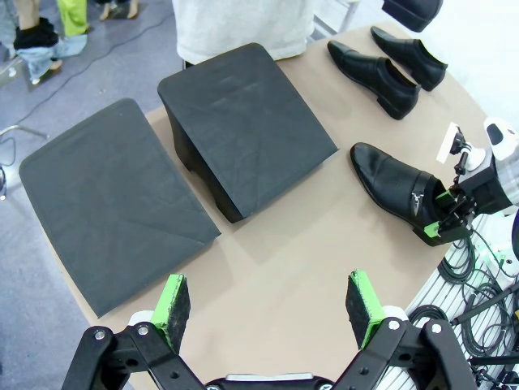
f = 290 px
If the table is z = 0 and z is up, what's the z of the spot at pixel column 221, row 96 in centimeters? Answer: 10.1
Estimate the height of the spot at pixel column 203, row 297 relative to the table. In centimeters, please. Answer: 0.0
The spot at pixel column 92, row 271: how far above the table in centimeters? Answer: 7.3
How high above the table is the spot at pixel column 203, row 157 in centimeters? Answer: 8.5
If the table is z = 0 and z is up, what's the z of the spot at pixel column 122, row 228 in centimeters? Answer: 7.9
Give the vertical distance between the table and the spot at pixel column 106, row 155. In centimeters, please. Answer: 10.5
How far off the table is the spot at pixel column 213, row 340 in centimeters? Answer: 0.0
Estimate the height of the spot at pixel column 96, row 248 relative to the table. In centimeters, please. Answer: 7.9
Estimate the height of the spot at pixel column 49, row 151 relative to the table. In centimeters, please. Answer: 11.9
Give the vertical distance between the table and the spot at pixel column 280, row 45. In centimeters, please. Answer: 4.4
